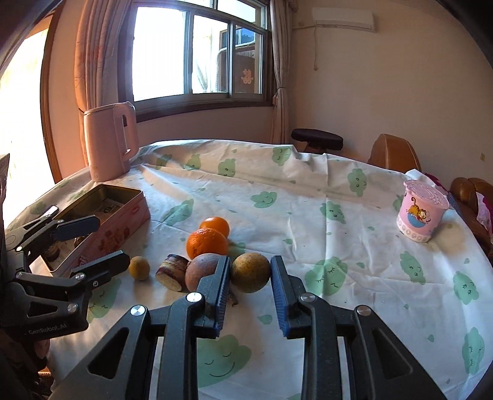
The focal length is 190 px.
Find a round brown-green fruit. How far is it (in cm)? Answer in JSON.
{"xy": [251, 272], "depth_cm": 10.7}
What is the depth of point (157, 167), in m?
0.44
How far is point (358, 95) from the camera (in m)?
1.66
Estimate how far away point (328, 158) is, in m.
0.38
